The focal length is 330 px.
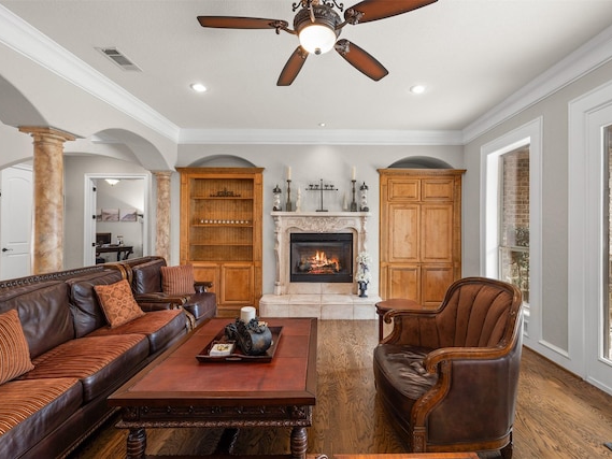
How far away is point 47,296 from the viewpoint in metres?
2.48

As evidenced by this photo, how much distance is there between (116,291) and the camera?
3.03 meters

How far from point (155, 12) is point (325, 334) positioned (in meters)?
3.54

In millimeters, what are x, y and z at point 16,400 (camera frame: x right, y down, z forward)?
(-1398, 828, 1622)

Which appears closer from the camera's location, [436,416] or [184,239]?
[436,416]

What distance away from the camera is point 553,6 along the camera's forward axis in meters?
2.20

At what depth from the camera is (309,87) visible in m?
3.57

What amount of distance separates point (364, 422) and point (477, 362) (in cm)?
90

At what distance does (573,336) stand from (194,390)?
318cm

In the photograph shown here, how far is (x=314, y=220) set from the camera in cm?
517

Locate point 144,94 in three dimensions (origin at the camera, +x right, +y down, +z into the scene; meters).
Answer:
(-1.87, -1.58, 3.86)

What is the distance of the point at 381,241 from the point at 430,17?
131 inches

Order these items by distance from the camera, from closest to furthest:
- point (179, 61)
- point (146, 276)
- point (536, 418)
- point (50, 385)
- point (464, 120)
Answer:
point (50, 385)
point (536, 418)
point (179, 61)
point (146, 276)
point (464, 120)

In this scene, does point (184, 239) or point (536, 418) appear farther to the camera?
point (184, 239)

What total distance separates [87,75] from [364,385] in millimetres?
3894

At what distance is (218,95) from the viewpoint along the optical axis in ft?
12.5

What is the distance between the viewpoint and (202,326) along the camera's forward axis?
266cm

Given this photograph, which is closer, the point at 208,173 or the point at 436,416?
the point at 436,416

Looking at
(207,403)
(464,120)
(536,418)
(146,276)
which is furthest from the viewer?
(464,120)

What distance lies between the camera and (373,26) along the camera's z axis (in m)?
2.46

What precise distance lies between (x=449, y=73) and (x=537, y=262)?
7.01 feet

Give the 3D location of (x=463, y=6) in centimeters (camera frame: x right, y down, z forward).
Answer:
(109, -154, 223)

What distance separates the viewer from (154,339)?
2.74 metres
